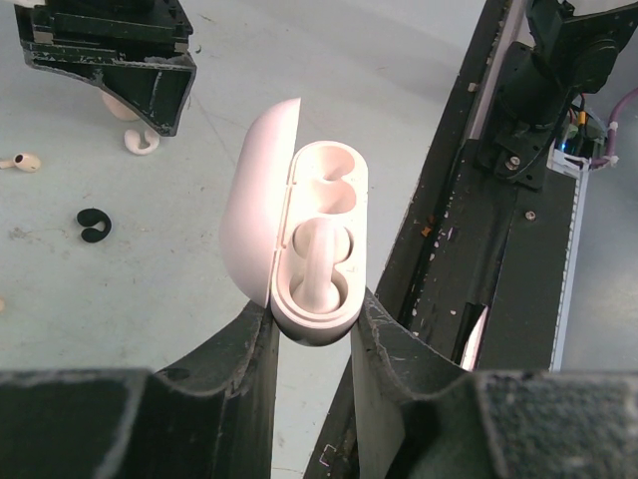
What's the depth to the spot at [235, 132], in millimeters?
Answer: That's 394 mm.
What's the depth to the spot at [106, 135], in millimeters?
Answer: That's 372 mm.
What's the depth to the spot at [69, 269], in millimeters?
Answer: That's 319 mm.
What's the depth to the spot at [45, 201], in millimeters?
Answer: That's 338 mm.
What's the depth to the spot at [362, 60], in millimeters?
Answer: That's 460 mm.
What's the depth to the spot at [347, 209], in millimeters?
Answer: That's 127 mm.
